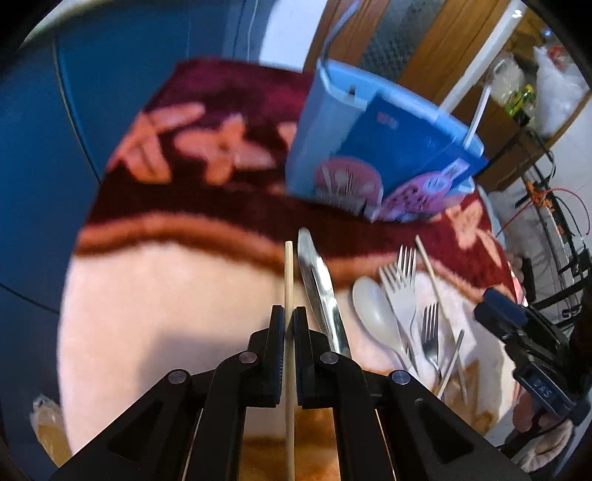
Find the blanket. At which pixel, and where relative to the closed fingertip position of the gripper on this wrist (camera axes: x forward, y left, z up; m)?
(155, 307), offset (-0.003, 0.088, -0.001)

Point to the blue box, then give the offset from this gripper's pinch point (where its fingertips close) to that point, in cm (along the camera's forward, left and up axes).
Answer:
[333, 122], offset (-0.7, -2.6, 11.5)

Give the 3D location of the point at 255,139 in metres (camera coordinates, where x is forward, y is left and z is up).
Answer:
(0.212, 0.037, 0.116)

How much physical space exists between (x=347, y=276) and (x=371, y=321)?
0.04 m

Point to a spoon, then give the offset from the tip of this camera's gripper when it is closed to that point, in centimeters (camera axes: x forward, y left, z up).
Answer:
(374,307), offset (2.5, -6.1, -0.5)

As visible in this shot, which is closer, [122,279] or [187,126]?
[122,279]

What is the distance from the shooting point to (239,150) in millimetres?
206

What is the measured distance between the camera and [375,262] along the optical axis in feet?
0.60

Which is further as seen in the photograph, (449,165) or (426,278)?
(426,278)

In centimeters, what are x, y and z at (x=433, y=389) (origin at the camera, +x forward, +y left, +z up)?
(14.6, -12.6, -12.0)

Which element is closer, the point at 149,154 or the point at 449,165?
the point at 449,165

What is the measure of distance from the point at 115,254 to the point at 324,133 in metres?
0.17

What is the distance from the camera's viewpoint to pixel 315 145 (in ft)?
0.48

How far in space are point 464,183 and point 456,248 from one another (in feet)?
0.27

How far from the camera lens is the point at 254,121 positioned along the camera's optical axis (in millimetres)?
223

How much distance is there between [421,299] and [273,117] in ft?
0.82

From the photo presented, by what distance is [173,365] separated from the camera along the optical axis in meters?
0.12

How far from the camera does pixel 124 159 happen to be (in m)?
0.17

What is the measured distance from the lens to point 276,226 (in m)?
0.17

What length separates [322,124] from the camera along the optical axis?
128mm

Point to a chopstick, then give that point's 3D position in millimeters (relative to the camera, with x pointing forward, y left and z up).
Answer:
(289, 274), at (153, 1, -14)
